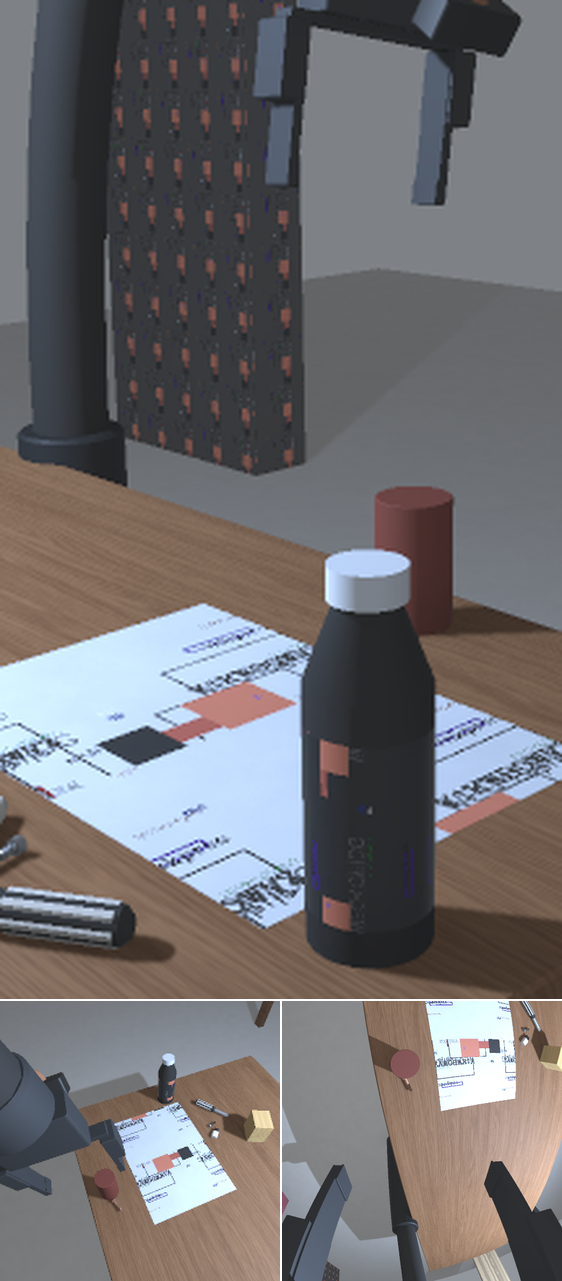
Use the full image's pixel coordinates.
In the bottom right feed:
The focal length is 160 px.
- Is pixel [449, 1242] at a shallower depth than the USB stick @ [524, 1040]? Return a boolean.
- False
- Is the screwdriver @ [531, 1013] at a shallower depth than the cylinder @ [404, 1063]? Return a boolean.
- False
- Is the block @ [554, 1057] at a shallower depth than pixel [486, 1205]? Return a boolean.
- True
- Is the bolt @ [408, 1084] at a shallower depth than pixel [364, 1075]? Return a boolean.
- True
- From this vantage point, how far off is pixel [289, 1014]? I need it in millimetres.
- Roughly 529 millimetres.
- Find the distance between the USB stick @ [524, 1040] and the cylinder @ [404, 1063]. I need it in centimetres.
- Roughly 31.7 centimetres.
